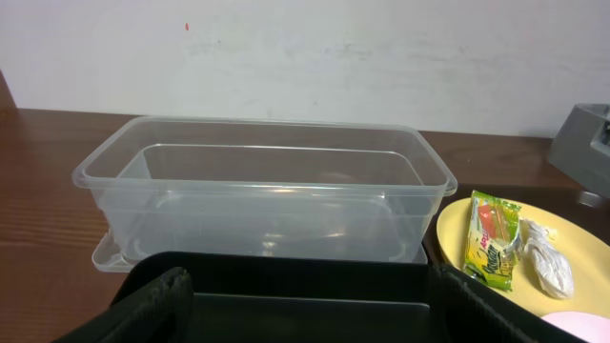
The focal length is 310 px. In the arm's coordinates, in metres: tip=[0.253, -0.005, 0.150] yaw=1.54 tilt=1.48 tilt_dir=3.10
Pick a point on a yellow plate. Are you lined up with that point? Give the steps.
Yellow plate: at (585, 251)
Where the gripper would land if lowered straight down: below the picture
Offset right in the picture ≈ 0.317 m
Offset up in the picture ≈ 0.178 m
Picture right, in the arm's axes = (cos(yaw), sin(yaw)) = (cos(1.54), sin(1.54)) = (0.031, 1.000)
Picture up, in the arm's axes = (-sin(yaw), cos(yaw)) = (-1.000, 0.031)
Move = offset right × picture right + offset up × picture up = 0.317 × (0.031, 1.000) + 0.178 × (-1.000, 0.031) = (-0.168, 0.323) m
Target = tip + move = (0.253, -0.005) + (-0.168, 0.323) = (0.085, 0.318) m
Length of the move = √((-0.168)² + 0.323²) = 0.364 m
Lined up (within 0.02 m)? 0.364 ≥ 0.02, so no
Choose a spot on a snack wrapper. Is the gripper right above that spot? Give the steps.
Snack wrapper: at (494, 246)
Where the gripper would land if lowered straight down: below the picture
Offset right in the picture ≈ 0.214 m
Offset up in the picture ≈ 0.177 m
Picture right, in the arm's axes = (cos(yaw), sin(yaw)) = (cos(1.54), sin(1.54)) = (0.031, 1.000)
Picture up, in the arm's axes = (-sin(yaw), cos(yaw)) = (-1.000, 0.031)
Move = offset right × picture right + offset up × picture up = 0.214 × (0.031, 1.000) + 0.177 × (-1.000, 0.031) = (-0.170, 0.219) m
Target = tip + move = (0.253, -0.005) + (-0.170, 0.219) = (0.083, 0.214) m
Length of the move = √((-0.170)² + 0.219²) = 0.277 m
Lined up (within 0.02 m)? 0.277 ≥ 0.02, so no
